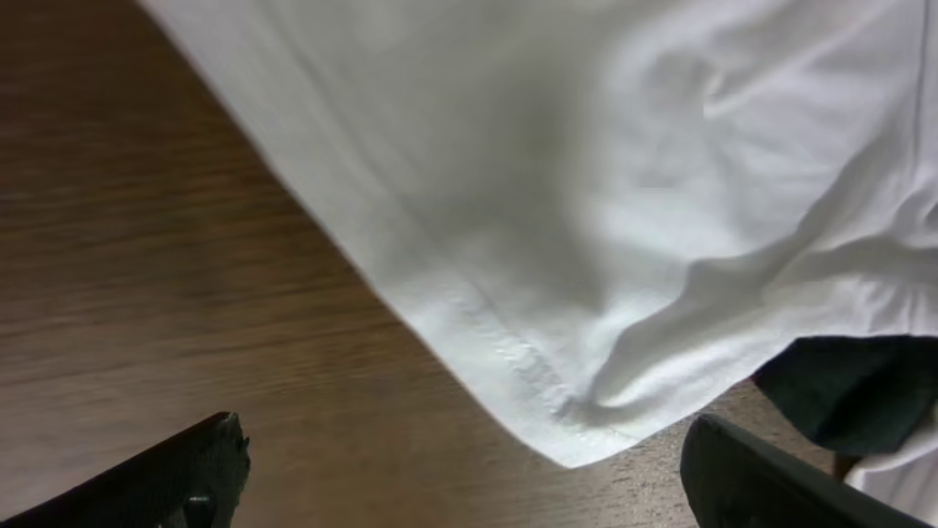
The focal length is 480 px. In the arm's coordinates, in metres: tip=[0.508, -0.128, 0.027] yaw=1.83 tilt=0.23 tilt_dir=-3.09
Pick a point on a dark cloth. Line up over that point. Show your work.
Dark cloth: pixel (852, 386)
Where the gripper would land: (458, 369)
Gap right in the image ~ 0.107 m
Gap up in the image ~ -0.005 m
Image right, in the arm's axes = (cos(yaw), sin(yaw)) = (cos(1.83), sin(1.83)) = (-0.256, 0.967)
Image up, in the arm's axes = (-sin(yaw), cos(yaw)) = (-0.967, -0.256)
Move = gap right * image right + gap up * image up = 0.107 * (-0.256, 0.967) + (-0.005) * (-0.967, -0.256) = (-0.023, 0.105) m
New position = tip + move = (0.508, -0.128) + (-0.023, 0.105) = (0.485, -0.023) m
Distance to move = sqrt((-0.023)**2 + 0.105**2) = 0.107 m
Lined up already (within 0.02 m)? 0.107 >= 0.02, so no
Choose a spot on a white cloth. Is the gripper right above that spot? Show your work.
White cloth: pixel (613, 181)
Where the gripper would land: (458, 369)
Gap right in the image ~ 0.038 m
Gap up in the image ~ 0.050 m
Image right, in the arm's axes = (cos(yaw), sin(yaw)) = (cos(1.83), sin(1.83)) = (-0.256, 0.967)
Image up, in the arm's axes = (-sin(yaw), cos(yaw)) = (-0.967, -0.256)
Move = gap right * image right + gap up * image up = 0.038 * (-0.256, 0.967) + 0.050 * (-0.967, -0.256) = (-0.058, 0.024) m
New position = tip + move = (0.508, -0.128) + (-0.058, 0.024) = (0.450, -0.104) m
Distance to move = sqrt((-0.058)**2 + 0.024**2) = 0.063 m
Lined up (within 0.02 m)? 0.063 >= 0.02, so no
